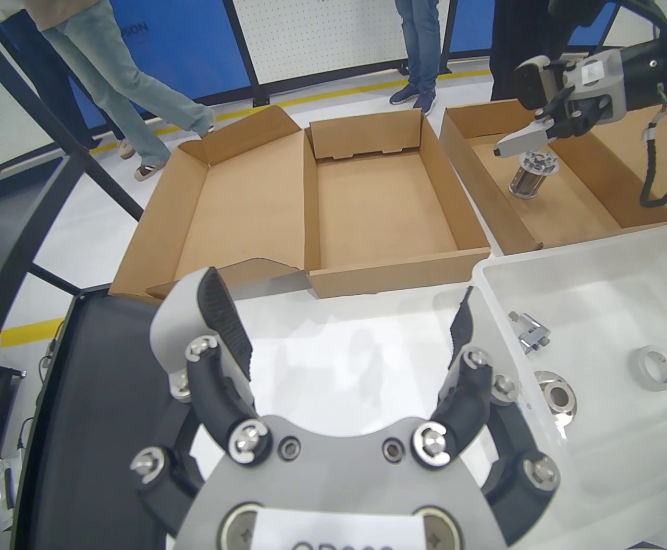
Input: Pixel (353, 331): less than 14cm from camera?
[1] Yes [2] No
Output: [2]
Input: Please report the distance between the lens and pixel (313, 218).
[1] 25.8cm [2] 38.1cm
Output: [2]
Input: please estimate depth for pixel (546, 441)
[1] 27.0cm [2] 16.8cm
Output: [2]
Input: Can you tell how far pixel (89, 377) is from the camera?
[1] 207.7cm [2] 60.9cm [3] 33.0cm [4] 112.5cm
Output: [3]
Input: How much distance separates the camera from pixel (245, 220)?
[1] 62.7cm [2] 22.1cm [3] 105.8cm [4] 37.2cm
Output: [4]
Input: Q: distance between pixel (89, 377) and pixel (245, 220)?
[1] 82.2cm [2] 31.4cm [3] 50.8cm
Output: [2]
